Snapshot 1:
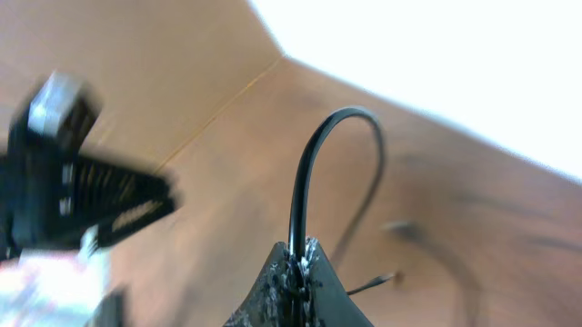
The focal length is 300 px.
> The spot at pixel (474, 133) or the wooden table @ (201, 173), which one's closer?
spot at pixel (474, 133)
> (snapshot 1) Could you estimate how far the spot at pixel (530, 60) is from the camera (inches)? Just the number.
11.0
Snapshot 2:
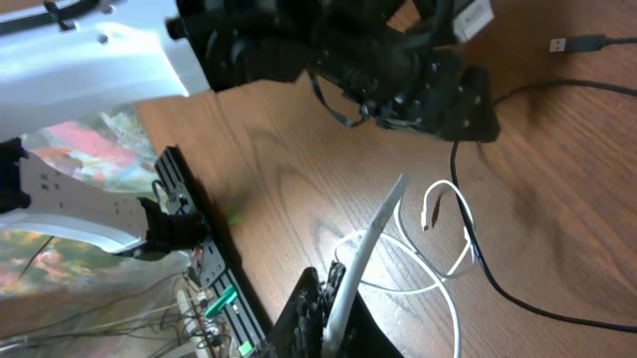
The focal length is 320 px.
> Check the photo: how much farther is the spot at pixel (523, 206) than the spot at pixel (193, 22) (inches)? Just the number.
6.5
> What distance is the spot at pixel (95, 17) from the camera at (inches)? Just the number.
7.0
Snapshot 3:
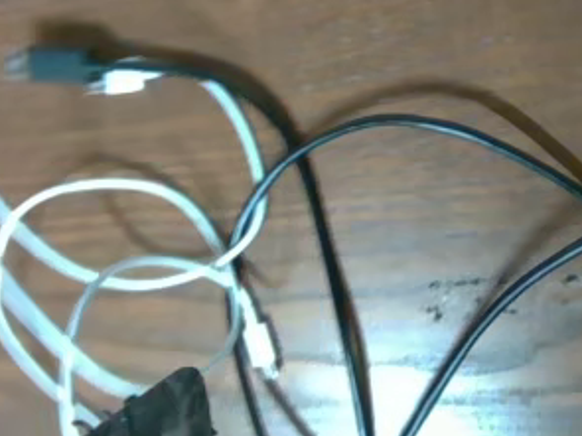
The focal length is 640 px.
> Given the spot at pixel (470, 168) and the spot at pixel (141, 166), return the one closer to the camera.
spot at pixel (470, 168)
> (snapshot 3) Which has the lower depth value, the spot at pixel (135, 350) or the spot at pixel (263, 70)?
spot at pixel (263, 70)
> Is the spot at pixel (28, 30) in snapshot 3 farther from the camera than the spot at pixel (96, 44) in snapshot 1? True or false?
false
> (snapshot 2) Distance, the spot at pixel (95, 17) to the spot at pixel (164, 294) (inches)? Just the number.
70.3
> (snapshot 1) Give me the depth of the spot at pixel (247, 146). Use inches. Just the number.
31.1
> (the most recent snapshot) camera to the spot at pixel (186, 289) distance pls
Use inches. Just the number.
11.8
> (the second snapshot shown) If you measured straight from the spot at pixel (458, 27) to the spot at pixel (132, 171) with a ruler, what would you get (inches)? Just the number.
46.0
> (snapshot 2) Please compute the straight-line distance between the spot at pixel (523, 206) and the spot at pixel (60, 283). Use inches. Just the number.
67.0
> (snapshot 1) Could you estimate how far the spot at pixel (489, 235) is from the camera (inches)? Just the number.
14.8
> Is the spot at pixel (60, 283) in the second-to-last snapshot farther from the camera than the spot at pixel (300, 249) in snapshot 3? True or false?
true
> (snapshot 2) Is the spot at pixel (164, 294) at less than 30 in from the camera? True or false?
false
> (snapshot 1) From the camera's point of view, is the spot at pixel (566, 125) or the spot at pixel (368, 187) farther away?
spot at pixel (368, 187)
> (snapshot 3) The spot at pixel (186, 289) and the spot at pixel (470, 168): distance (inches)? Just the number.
5.4
